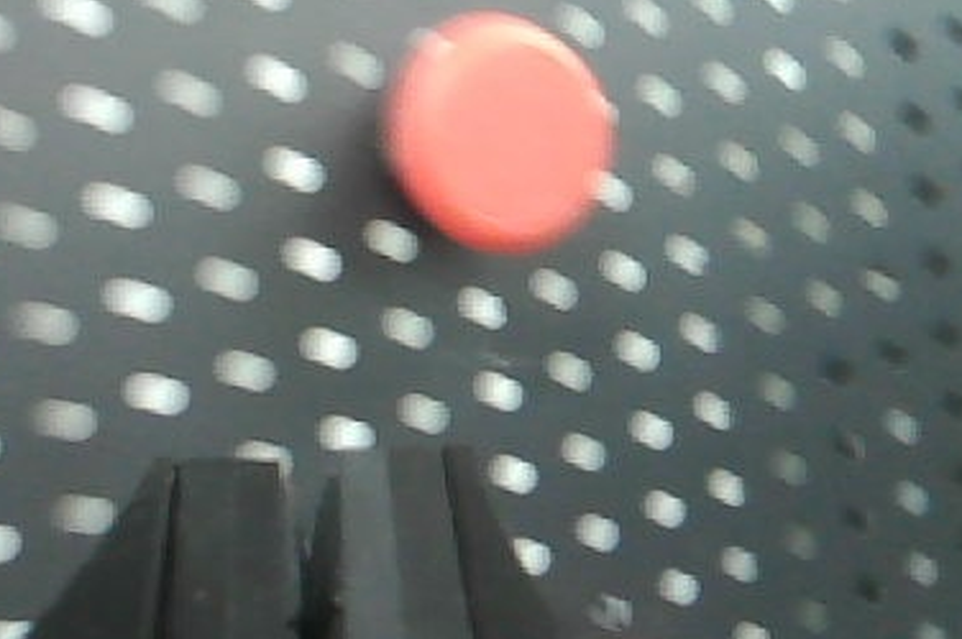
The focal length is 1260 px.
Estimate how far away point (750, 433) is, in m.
0.258
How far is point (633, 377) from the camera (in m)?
0.246
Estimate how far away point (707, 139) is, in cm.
25.3
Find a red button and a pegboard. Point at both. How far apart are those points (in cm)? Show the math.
Red button: pixel (502, 131), depth ≈ 21.2 cm
Pegboard: pixel (848, 297), depth ≈ 26.8 cm
Difference in the image plane ≈ 8.7 cm
Depth difference = 26.8 − 21.2 = 5.6 cm
Straight-line distance = √(difference in the image plane² + depth difference²) = √(8.7² + 5.6²) = 10.3 cm
